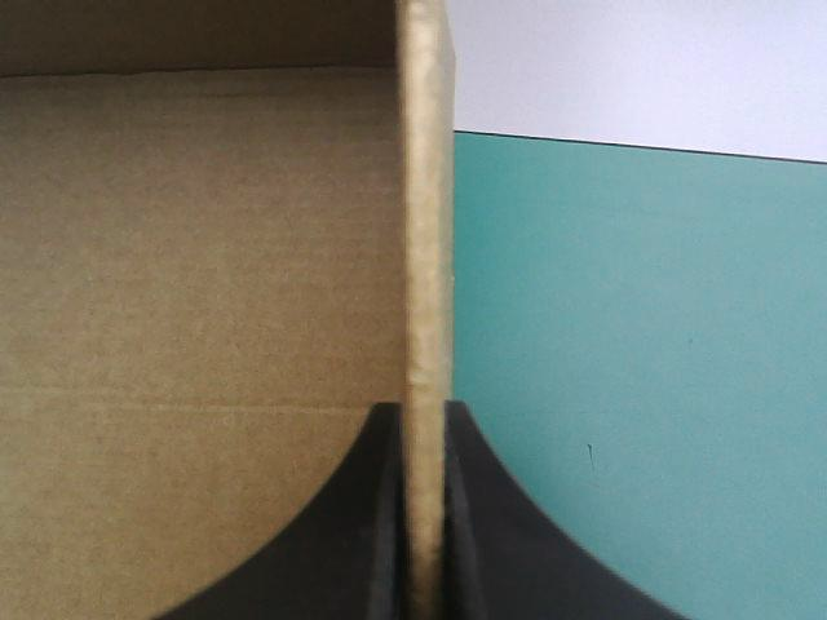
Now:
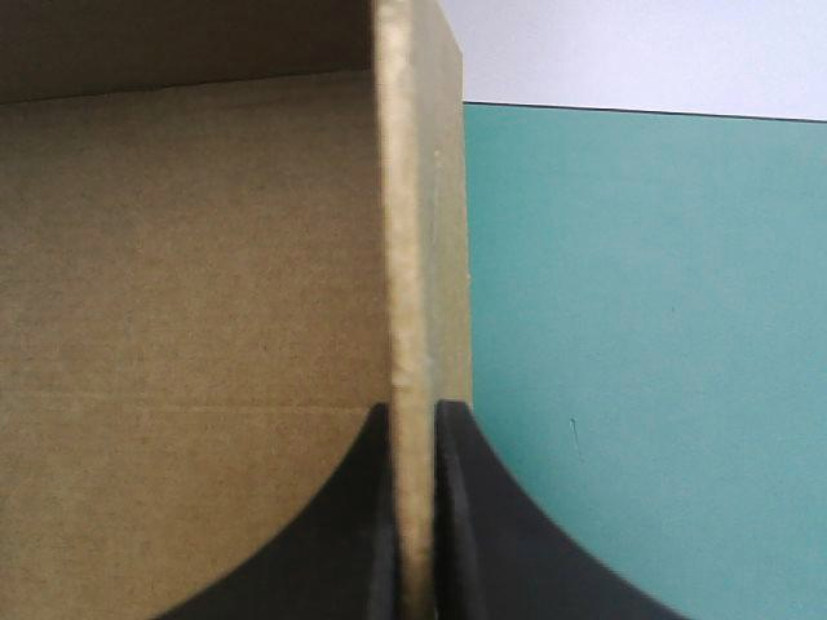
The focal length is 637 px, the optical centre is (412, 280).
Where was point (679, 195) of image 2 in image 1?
[693, 228]
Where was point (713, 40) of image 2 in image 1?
[732, 80]
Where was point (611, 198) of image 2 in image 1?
[627, 228]
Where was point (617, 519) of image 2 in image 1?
[621, 539]
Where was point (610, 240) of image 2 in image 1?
[624, 268]
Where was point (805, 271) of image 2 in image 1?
[814, 306]
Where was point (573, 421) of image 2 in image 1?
[581, 442]
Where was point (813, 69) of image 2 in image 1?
out of view
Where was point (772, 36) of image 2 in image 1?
[789, 78]
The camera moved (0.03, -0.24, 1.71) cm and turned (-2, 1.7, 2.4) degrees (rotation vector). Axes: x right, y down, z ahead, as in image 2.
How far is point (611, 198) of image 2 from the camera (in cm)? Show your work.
Same point in image 1: (627, 228)
Lens distortion: small
With the camera's turn undone = (627, 228) rotated by (2, -1.7, -2.4) degrees = (604, 198)
Disparity in x = 604 - 611 = -7 px, too small to triangulate
Estimated depth ≈ 40.2 cm
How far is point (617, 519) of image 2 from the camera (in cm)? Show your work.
Same point in image 1: (621, 539)
Lens distortion: small
With the camera's turn undone = (621, 539) rotated by (2, -1.7, -2.4) degrees = (608, 503)
Disparity in y = 503 - 519 = -16 px
Pixels from centre = 503 - 280 = 223 px
Depth = (focal length * move down - pixels from centre * move ahead) / disparity = (637 * (-0.24) - 223 * 1.71) / (-16) = (-152.88 - 381.33) / (-16) = -534.21 / (-16) = 33.4 cm
